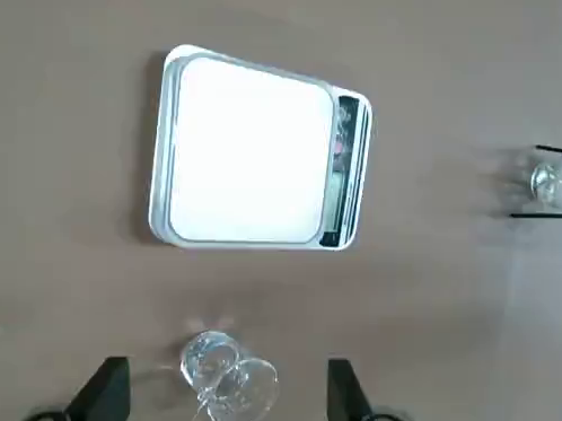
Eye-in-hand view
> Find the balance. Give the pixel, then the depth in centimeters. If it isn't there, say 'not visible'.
(252,151), 34.4 centimeters
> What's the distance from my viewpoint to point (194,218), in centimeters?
32.4
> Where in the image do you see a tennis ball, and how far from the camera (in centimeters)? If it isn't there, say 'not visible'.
not visible
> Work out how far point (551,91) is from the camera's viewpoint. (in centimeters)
61.7
